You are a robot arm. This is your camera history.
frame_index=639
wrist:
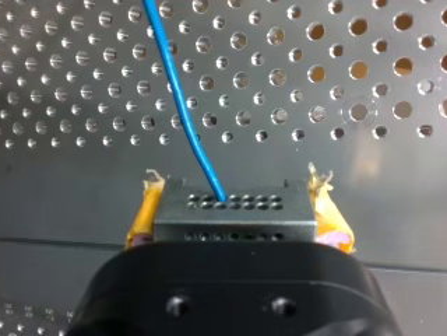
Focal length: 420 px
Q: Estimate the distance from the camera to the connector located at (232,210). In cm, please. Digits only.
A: 11.0
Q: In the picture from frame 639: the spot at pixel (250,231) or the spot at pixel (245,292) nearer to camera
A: spot at pixel (245,292)
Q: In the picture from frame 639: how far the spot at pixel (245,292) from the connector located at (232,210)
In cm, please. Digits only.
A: 3.6
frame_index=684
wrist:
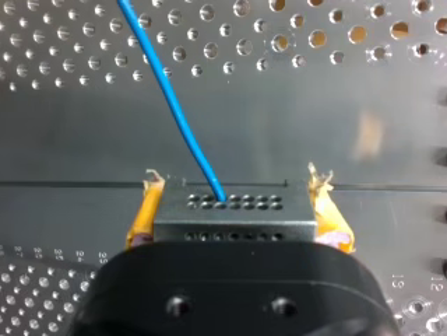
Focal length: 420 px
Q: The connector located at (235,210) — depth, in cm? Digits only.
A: 11.0
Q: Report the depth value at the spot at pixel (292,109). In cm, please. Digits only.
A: 23.3
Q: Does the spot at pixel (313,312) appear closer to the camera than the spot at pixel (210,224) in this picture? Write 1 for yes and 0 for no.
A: 1
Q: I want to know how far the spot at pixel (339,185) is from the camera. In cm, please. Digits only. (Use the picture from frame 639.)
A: 24.0
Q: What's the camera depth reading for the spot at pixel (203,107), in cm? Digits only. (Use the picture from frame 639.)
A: 26.2
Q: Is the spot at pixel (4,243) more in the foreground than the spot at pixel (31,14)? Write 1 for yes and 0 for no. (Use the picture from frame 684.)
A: 0
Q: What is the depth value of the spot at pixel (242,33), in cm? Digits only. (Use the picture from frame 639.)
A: 24.3
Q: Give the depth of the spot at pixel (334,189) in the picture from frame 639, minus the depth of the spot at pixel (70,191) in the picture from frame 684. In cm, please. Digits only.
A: -6.2
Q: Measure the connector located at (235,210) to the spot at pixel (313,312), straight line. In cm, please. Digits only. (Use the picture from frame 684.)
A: 4.3
